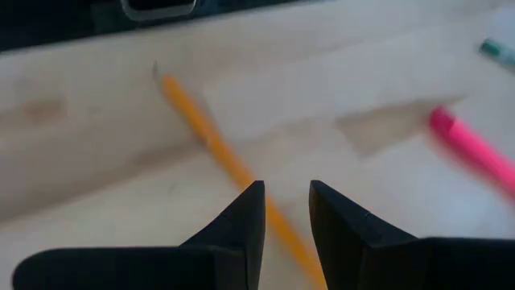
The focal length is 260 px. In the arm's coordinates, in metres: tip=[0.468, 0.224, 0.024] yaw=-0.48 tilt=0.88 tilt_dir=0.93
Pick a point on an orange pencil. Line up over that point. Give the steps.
Orange pencil: pixel (217, 149)
Spot straight below the gripper: (272, 208)
Gap right in the image ≈ -0.030 m
Gap up in the image ≈ 0.029 m
Image right, in the arm's axes = (cos(yaw), sin(yaw)) = (cos(-0.48), sin(-0.48)) = (0.887, -0.462)
Image up, in the arm's axes = (-sin(yaw), cos(yaw)) = (0.462, 0.887)
Move = gap right × image right + gap up × image up = -0.030 × (0.887, -0.462) + 0.029 × (0.462, 0.887) = (-0.013, 0.040) m
New position = tip + move = (0.468, 0.224) + (-0.013, 0.040) = (0.455, 0.264) m
Distance to move = √((-0.013)² + 0.040²) = 0.042 m
Lined up before the move (within 0.02 m)? 0.042 ≥ 0.02, so no
